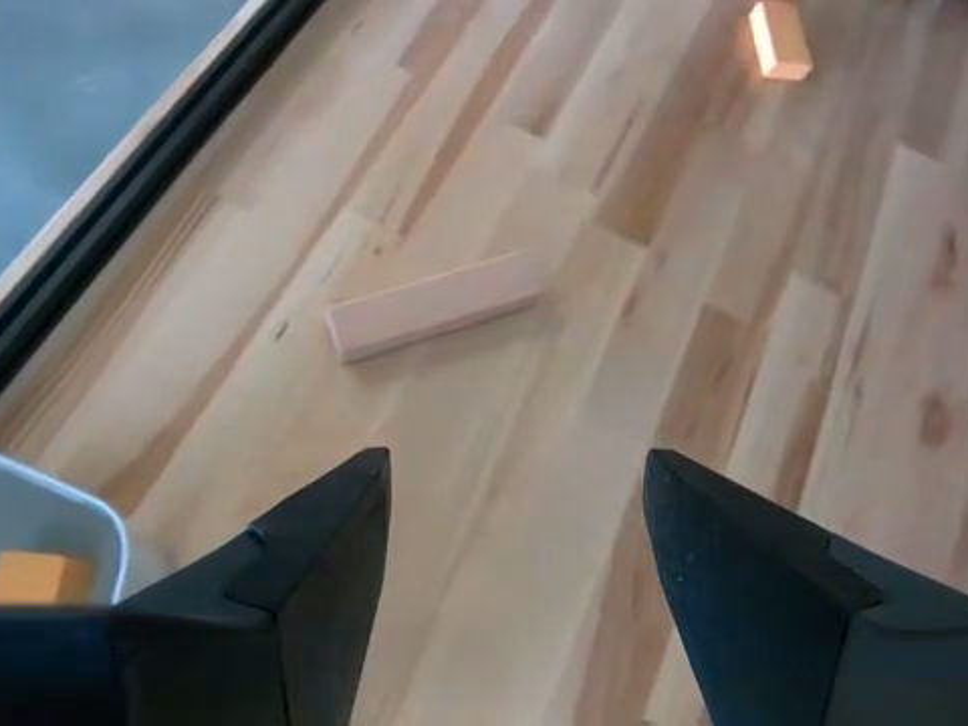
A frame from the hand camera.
### I need to point straight at the orange block. How much left/right, how much up/down?
(A) left 19.9cm, down 12.5cm
(B) right 19.9cm, up 12.5cm
(C) right 19.9cm, down 12.5cm
(D) left 19.9cm, up 12.5cm
A

